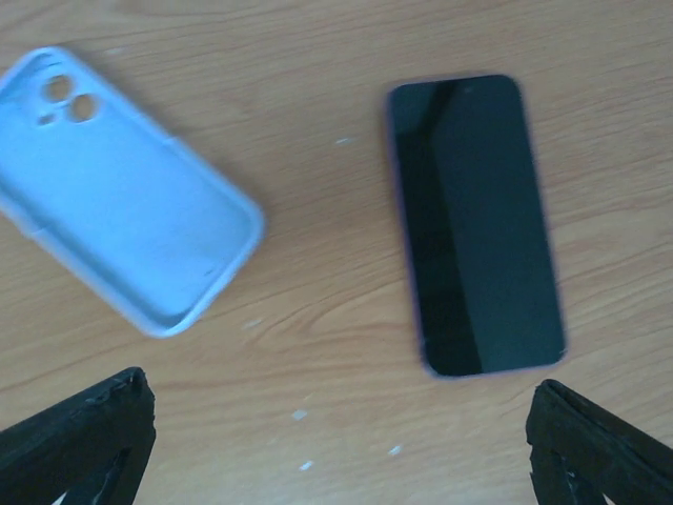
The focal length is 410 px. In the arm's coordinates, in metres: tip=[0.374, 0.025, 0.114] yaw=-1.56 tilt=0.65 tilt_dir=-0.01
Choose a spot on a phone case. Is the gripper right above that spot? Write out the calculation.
Phone case: at (106, 189)
Where the gripper would land: (339, 354)
Offset right in the picture ~ -0.115 m
Offset up in the picture ~ 0.080 m
Picture right, in the arm's axes = (cos(yaw), sin(yaw)) = (cos(-1.56), sin(-1.56)) = (0.011, -1.000)
Picture up, in the arm's axes = (-sin(yaw), cos(yaw)) = (1.000, 0.011)
Move = offset right * picture right + offset up * picture up = -0.115 * (0.011, -1.000) + 0.080 * (1.000, 0.011) = (0.079, 0.116) m
Target = tip + move = (0.374, 0.025) + (0.079, 0.116) = (0.453, 0.141) m
Length of the move = sqrt(0.079**2 + 0.116**2) = 0.140 m
Lined up (within 0.02 m)? 0.140 >= 0.02, so no
